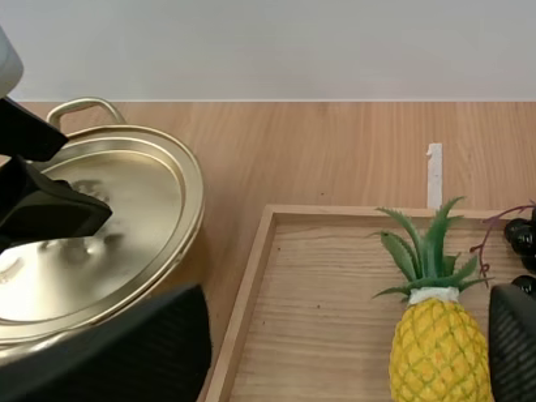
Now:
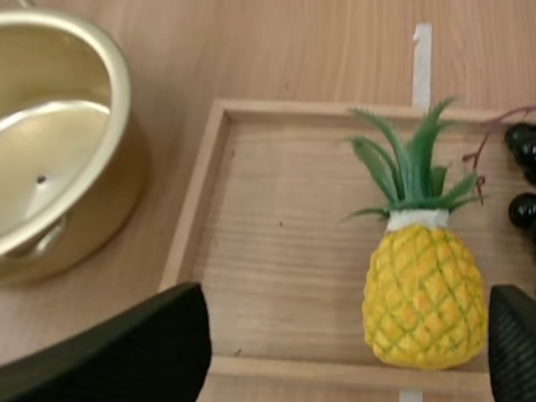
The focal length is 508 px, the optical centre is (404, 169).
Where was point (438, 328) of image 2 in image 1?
[452, 379]
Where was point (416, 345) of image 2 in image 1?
[434, 394]
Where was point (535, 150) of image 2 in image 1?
[528, 239]
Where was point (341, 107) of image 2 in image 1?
[368, 209]
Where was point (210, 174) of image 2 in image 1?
[261, 264]
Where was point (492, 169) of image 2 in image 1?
[495, 258]
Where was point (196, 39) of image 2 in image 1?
[248, 157]
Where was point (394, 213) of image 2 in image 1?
[414, 290]
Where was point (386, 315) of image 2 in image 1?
[409, 370]
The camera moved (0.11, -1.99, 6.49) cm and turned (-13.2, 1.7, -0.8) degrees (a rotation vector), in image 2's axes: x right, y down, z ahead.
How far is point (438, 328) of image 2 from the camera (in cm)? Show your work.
Match in image 1: (452, 379)
Lens distortion: small
Corrected for the turn = (452, 379) rotated by (13.2, -1.7, 0.8) degrees = (432, 252)
Disparity in y = 252 - 328 = -76 px
Pixels from centre = 252 - 169 = 83 px
Depth = (focal length × move down - pixels from centre × move ahead) / disparity = (508 × (-1.99) - 83 × 6.49) / (-76) = (-1010.92 - 538.67) / (-76) = -1549.59 / (-76) = 20.4 cm
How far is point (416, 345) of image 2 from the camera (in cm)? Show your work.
Match in image 1: (434, 394)
Lens distortion: small
Corrected for the turn = (434, 394) rotated by (13.2, -1.7, 0.8) degrees = (415, 265)
Disparity in y = 265 - 345 = -80 px
Pixels from centre = 265 - 169 = 96 px
Depth = (focal length × move down - pixels from centre × move ahead) / disparity = (508 × (-1.99) - 96 × 6.49) / (-80) = (-1010.92 - 623.04) / (-80) = -1633.96 / (-80) = 20.4 cm
